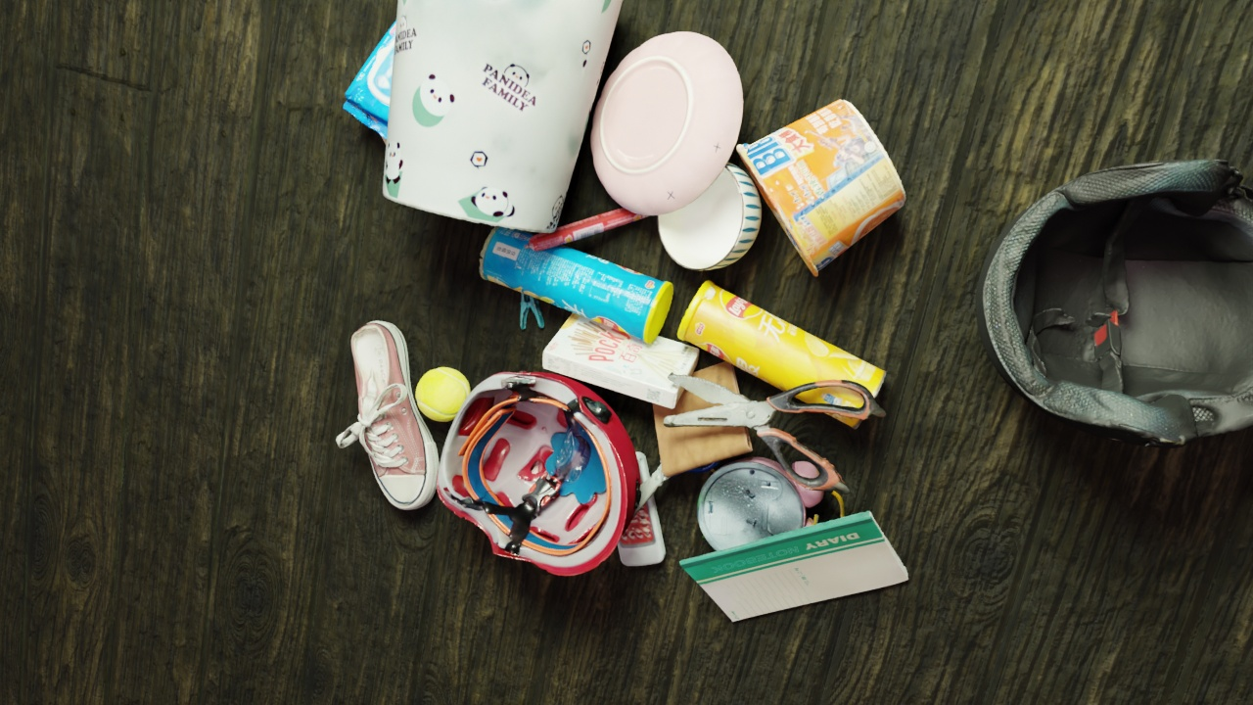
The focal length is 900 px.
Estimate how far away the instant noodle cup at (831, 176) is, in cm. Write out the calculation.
Edge pixels: (787, 125), (859, 240)
Physical size ≈ 13.3 cm
Size in the image = √((859 - 787)² + (240 - 125)²) = 136 px
Distance from the camera = focal length · physical size / size in the image = 900 · 13.3 / 136 = 88.0 cm
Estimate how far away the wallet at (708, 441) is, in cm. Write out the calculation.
Edge pixels: (659, 461), (749, 433)
Physical size ≈ 10.3 cm
Size in the image = √((749 - 659)² + (461 - 433)²) = 94 px
Distance from the camera = focal length · physical size / size in the image = 900 · 10.3 / 94 = 98.6 cm
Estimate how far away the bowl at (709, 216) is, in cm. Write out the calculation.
Edge pixels: (668, 255), (757, 189)
Physical size ≈ 11.6 cm
Size in the image = √((757 - 668)² + (255 - 189)²) = 111 px
Distance from the camera = focal length · physical size / size in the image = 900 · 11.6 / 111 = 94.1 cm
